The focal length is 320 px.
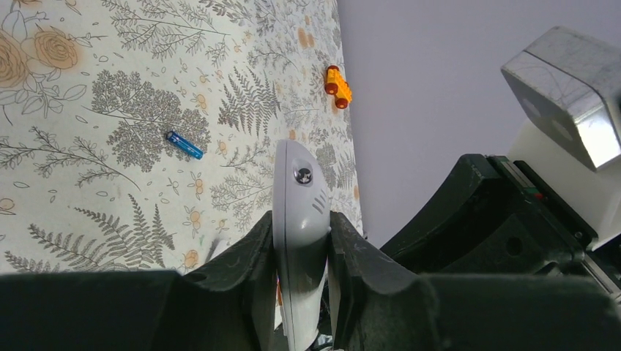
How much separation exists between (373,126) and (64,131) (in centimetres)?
71.6

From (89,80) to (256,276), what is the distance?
0.258 m

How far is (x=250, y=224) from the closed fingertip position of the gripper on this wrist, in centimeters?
28.8

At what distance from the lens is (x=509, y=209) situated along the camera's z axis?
145 millimetres

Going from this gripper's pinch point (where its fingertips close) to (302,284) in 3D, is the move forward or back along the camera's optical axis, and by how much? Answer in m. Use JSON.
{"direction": "back", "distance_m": 0.035}

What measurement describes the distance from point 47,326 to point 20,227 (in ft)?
0.779

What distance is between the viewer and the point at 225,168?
1.260 feet

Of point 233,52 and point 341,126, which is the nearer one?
point 233,52

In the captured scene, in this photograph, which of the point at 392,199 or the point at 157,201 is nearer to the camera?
the point at 157,201

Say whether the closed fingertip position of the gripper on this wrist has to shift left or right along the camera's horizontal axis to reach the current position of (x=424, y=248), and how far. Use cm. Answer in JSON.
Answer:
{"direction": "right", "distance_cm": 6.1}

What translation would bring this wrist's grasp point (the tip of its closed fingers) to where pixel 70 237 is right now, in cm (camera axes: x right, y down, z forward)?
(-17.4, 2.4, 7.8)

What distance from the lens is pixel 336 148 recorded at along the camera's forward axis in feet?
2.406

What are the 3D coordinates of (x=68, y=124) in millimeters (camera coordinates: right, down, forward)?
(-181, -40, 231)

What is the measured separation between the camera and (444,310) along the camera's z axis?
33 millimetres

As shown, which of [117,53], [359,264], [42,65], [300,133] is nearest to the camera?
[359,264]

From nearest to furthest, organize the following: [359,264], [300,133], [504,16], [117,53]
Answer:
[359,264] < [117,53] < [300,133] < [504,16]

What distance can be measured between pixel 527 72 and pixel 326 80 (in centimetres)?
60.6

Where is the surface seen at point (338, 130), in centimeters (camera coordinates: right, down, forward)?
(6.4, -11.6, 75.6)

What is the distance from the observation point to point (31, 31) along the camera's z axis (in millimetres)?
216

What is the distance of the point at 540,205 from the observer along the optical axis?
5.07 inches

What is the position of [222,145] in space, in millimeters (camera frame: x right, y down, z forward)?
(-108, -40, 383)

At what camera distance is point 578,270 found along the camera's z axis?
0.384ft

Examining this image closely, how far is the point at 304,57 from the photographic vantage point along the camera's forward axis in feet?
2.016

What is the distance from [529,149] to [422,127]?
2.228ft

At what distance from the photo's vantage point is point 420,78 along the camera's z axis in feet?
2.568

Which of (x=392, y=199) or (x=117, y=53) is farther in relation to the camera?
(x=392, y=199)

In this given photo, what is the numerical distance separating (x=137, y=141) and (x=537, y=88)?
0.958ft
